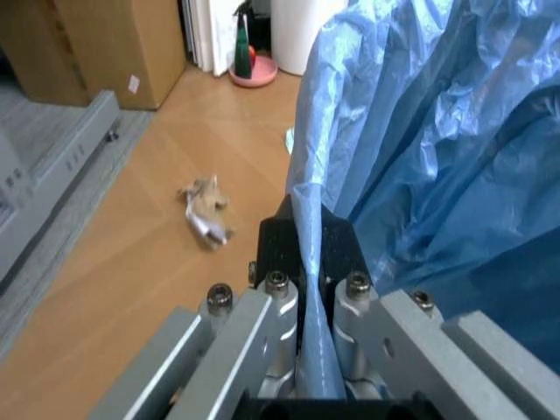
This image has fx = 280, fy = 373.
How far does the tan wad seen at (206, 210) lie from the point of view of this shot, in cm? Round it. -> Estimated at 66 cm.
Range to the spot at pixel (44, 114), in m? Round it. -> It's 0.93 m away.
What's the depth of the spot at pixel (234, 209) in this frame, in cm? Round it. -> That's 72 cm.
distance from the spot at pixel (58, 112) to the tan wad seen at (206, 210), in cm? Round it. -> Straight line: 68 cm.
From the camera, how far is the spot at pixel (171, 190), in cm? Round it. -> It's about 76 cm away.
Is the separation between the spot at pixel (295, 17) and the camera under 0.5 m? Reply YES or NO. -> NO
